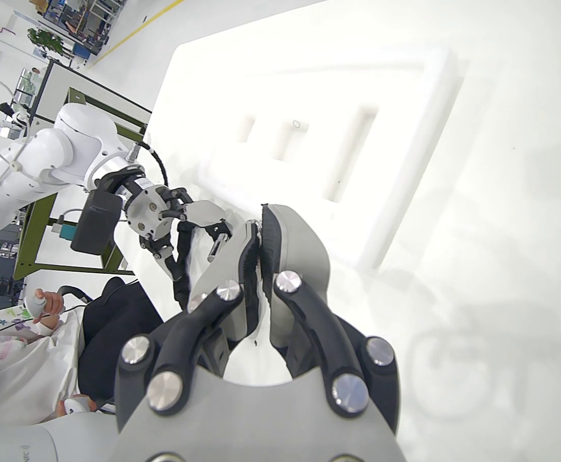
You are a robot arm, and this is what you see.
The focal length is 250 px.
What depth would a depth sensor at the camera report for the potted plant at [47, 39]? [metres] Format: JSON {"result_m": 3.984}
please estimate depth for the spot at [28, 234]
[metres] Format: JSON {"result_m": 0.780}
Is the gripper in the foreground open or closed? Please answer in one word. Closed
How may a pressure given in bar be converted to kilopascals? Multiply the value in bar by 100 to obtain kilopascals.
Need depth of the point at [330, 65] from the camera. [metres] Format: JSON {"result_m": 0.269}
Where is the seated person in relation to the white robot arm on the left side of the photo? The seated person is below the white robot arm in the photo.
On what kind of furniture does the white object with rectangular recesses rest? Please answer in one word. Table
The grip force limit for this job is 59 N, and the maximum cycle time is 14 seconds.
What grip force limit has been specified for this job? 59 N
